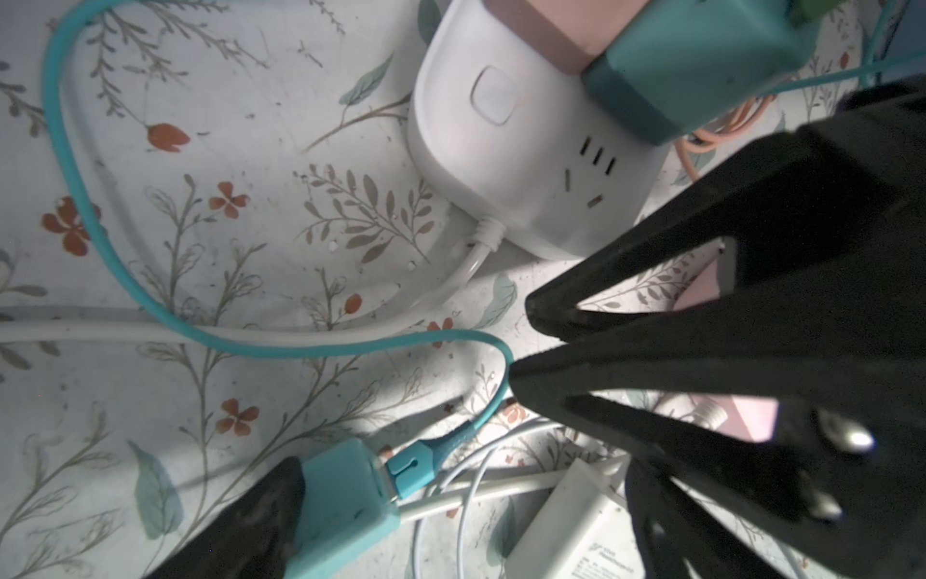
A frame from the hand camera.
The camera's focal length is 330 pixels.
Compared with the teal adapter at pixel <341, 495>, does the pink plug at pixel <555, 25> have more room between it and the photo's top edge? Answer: no
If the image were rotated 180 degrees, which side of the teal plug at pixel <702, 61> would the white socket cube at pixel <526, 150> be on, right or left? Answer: right
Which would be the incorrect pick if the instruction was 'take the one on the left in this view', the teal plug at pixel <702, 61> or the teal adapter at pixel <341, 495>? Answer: the teal plug
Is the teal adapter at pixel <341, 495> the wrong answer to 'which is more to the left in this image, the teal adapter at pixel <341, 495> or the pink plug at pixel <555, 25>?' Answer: no
